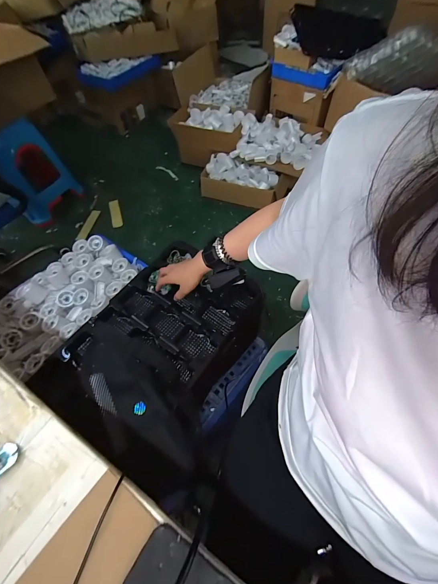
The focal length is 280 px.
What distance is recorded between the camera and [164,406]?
0.506m

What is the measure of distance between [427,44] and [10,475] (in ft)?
5.833

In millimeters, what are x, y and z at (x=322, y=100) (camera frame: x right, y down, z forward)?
(544, -1012, 1441)

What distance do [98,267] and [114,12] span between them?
7.324ft

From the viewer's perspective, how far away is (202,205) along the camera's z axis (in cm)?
156.7

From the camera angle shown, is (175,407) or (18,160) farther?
(18,160)

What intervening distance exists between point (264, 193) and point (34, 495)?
4.607ft

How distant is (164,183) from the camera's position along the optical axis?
1.728 metres

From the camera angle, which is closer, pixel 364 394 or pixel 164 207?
pixel 364 394

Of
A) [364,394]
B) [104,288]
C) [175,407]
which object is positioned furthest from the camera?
[104,288]

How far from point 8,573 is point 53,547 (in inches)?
1.64

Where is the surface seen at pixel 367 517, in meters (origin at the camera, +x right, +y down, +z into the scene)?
(0.164, 0.248, 0.315)

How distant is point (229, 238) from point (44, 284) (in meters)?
0.765

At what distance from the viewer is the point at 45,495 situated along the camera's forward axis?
310 mm

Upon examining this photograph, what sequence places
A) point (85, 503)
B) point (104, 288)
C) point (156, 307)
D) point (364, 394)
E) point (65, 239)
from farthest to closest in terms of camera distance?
point (65, 239) > point (104, 288) > point (156, 307) > point (85, 503) > point (364, 394)

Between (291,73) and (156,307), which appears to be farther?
(291,73)

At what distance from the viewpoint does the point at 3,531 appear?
29.4 centimetres

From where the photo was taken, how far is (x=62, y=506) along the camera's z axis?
0.304 metres

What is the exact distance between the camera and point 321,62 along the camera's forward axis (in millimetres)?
1374

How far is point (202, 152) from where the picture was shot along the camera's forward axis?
1.616 metres

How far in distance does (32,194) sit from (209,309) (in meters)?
1.462

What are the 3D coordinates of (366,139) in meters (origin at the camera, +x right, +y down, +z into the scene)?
(0.092, -0.095, 0.170)

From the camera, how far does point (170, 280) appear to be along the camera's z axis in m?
0.614
